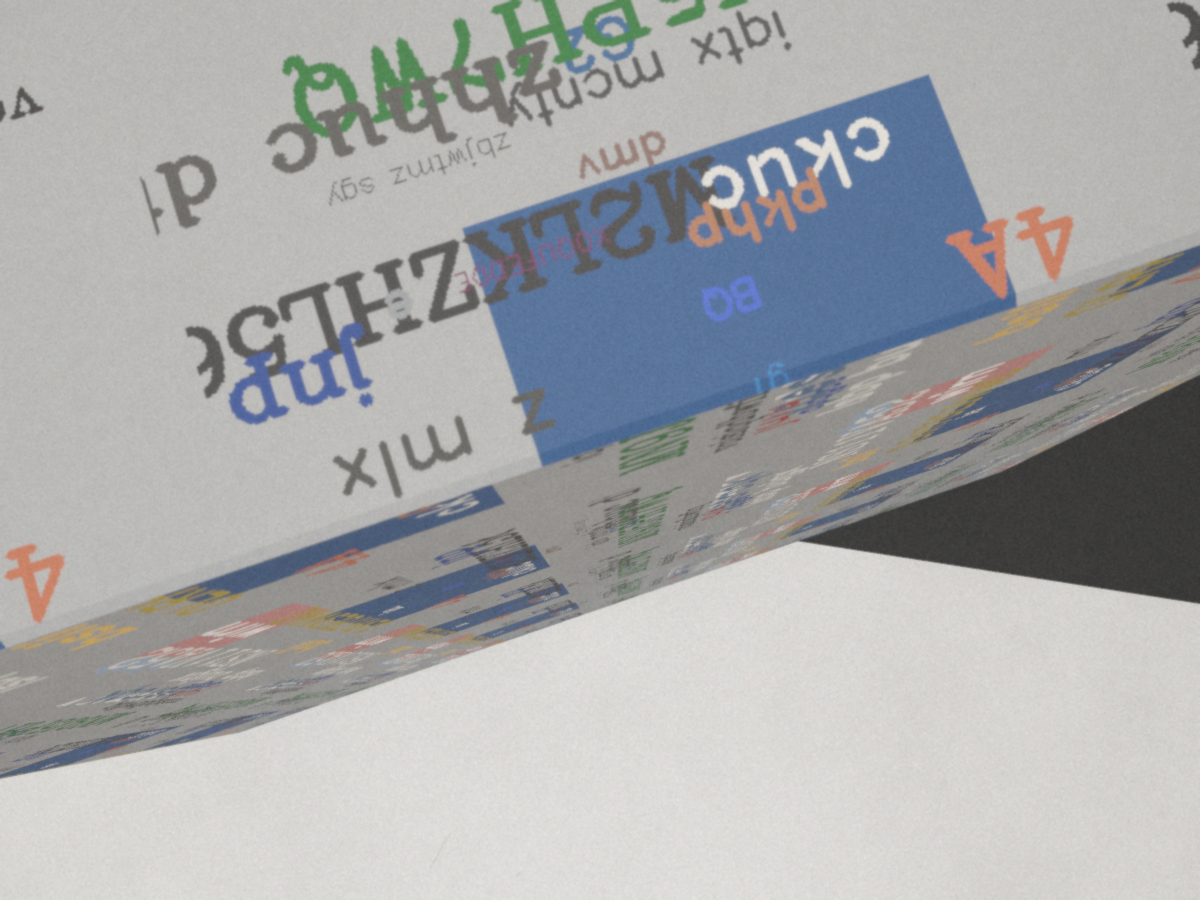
Which one is closer up, point (445, 632) or point (568, 794)?
The nearer one is point (445, 632).
Which one is closer up, point (203, 280) or point (952, 486)?
The nearer one is point (203, 280).
Which one is closer up, point (825, 28) or point (967, 426)?
The nearer one is point (825, 28).
